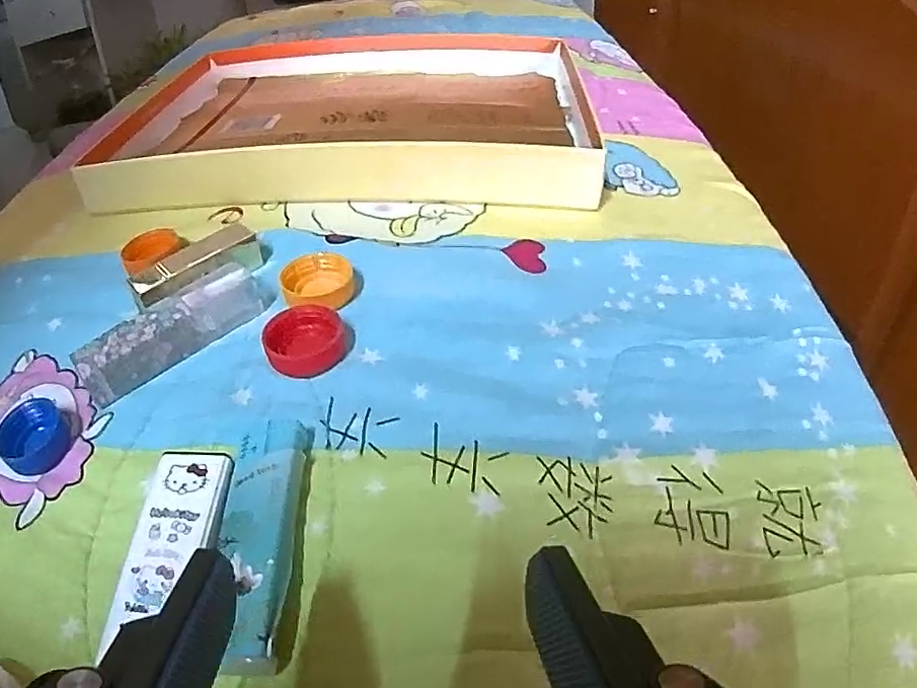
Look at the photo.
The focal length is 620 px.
### Could you tell me the width of the red cap near (303, 338) in centimetres? A rough figure will do.
3 centimeters.

### If I drew a straight line from the red cap near (303, 338) to the blue cap near (33, 435), how long would it be in centimetres? A rough figure will do.
11 centimeters.

